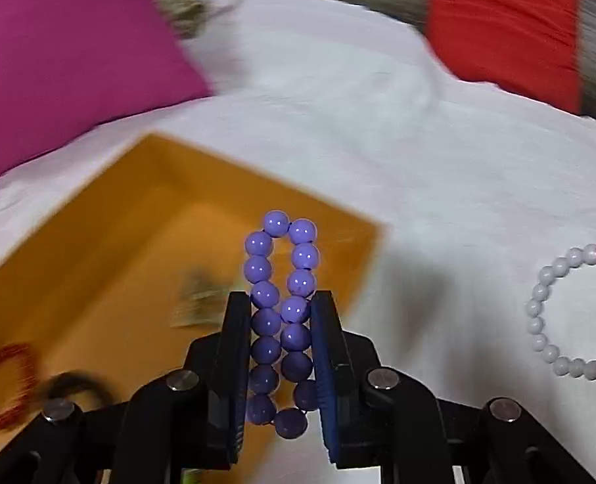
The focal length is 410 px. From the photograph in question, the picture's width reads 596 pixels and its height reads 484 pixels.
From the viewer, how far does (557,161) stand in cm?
48.1

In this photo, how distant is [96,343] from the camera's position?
24.4cm

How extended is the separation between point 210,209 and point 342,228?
0.119 meters

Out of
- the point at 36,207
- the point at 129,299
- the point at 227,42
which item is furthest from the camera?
the point at 227,42

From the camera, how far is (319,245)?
11.58 inches

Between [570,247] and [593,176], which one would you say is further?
[593,176]

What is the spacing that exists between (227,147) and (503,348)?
32.7 centimetres

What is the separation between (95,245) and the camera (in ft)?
0.952

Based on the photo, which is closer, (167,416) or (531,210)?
(167,416)

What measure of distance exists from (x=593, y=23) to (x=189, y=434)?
1.231m

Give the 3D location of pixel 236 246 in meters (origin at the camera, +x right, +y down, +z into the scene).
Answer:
(-0.047, 0.004, 0.305)

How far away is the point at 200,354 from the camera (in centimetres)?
9.7

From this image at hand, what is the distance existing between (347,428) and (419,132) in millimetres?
465

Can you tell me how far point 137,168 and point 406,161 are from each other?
280 millimetres

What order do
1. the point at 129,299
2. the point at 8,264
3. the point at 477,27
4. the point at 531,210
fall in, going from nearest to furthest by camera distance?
the point at 8,264 < the point at 129,299 < the point at 531,210 < the point at 477,27

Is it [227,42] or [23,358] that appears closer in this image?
[23,358]

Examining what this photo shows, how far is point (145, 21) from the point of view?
0.431m

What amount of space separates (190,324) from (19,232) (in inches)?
7.71

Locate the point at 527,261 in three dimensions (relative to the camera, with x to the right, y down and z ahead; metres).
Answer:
(0.215, 0.023, 0.335)

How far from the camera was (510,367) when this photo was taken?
26.4cm

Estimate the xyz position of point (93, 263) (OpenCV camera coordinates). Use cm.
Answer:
(-15.7, 2.0, 28.4)

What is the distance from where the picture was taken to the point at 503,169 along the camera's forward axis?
44.3 centimetres

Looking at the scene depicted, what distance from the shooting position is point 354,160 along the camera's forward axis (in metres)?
0.407
